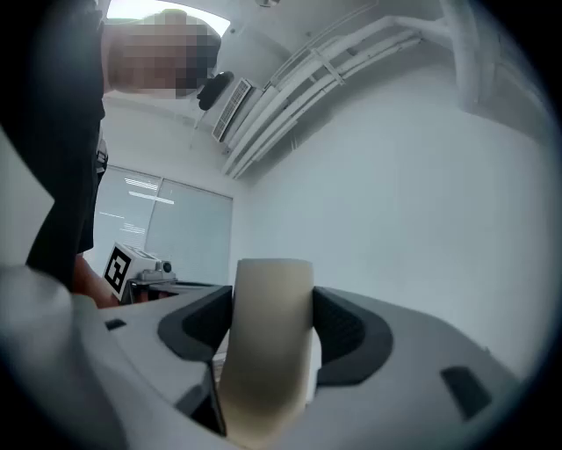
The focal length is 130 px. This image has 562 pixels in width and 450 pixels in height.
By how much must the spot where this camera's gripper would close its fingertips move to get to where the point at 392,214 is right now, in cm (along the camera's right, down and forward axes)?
(69.4, -11.5, 57.2)

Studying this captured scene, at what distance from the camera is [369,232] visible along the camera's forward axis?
77.5 centimetres

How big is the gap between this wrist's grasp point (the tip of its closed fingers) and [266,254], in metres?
1.501

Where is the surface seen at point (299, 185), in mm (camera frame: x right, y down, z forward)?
(190, -407, 1341)

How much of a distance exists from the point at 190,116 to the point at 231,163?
1.052 m

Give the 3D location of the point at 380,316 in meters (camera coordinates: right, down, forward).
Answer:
(0.045, 0.041, 0.044)

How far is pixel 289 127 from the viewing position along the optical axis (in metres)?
1.333

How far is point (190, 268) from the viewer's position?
4.423 feet

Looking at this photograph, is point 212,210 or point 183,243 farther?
point 212,210

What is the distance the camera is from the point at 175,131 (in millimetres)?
1480

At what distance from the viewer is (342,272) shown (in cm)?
86.0

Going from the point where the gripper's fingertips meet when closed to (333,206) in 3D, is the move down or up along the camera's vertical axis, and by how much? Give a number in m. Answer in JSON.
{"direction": "up", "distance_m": 0.189}

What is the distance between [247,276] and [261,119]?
1595 mm

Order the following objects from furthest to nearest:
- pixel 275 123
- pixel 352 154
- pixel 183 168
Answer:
pixel 183 168, pixel 275 123, pixel 352 154

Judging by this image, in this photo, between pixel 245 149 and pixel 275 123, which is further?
pixel 245 149

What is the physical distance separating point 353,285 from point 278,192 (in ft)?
4.034

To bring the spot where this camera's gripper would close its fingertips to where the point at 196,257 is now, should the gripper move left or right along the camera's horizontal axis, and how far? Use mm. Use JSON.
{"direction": "left", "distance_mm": 1013}

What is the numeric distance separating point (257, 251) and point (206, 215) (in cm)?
83.3

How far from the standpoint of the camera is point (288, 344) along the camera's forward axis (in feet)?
0.232

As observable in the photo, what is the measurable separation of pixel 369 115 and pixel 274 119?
0.962 meters

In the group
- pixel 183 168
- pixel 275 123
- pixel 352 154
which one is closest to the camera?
pixel 352 154

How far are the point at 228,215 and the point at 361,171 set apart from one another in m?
1.692

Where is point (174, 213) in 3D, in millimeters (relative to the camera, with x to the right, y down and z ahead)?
(-1288, -133, 1354)

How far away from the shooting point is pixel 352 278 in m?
0.799

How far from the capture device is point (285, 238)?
1356mm

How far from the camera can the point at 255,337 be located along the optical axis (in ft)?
0.230
